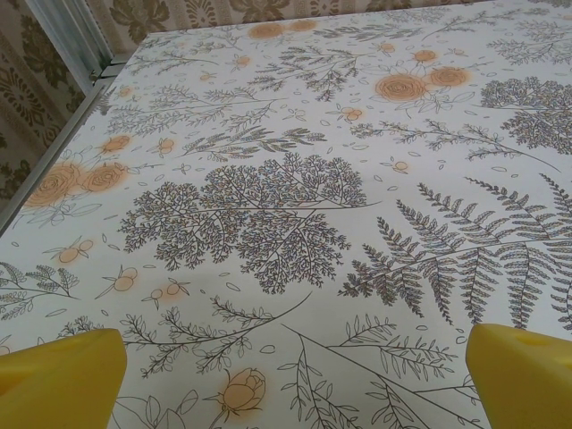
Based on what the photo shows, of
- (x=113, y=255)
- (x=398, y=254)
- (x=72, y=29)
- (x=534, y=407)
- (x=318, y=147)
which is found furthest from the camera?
(x=72, y=29)

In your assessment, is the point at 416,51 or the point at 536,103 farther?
the point at 416,51

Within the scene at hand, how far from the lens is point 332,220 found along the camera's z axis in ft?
0.675

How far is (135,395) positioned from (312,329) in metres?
0.086

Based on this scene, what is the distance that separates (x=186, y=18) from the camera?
15.91 inches

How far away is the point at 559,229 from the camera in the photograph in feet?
0.604

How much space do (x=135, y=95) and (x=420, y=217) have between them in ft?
0.918

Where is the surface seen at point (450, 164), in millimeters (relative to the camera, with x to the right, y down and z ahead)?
(104, -33, 223)

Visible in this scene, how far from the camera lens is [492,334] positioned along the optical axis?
83 millimetres

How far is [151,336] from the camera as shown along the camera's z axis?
0.567 feet

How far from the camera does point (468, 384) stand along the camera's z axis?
0.143m

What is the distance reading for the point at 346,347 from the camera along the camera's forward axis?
0.159m

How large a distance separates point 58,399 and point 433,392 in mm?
134

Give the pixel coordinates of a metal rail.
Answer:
[53,151]

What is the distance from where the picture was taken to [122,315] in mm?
182

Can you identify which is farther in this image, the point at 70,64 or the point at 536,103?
the point at 70,64

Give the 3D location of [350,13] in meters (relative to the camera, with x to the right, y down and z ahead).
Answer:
(0.070, -0.227, 0.390)

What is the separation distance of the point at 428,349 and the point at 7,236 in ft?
0.869
